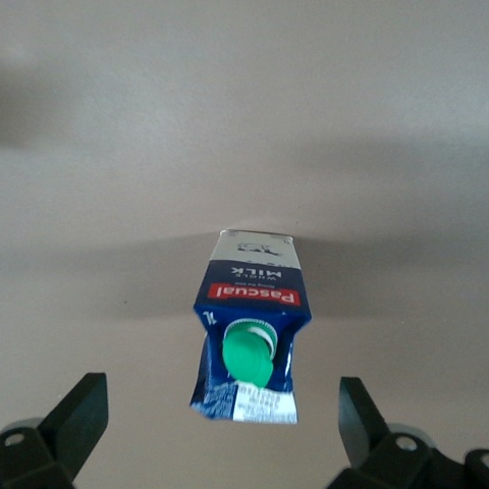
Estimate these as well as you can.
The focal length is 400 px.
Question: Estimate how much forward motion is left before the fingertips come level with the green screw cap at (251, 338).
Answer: Something like 5.3 centimeters.

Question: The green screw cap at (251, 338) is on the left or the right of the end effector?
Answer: Right, that's it.

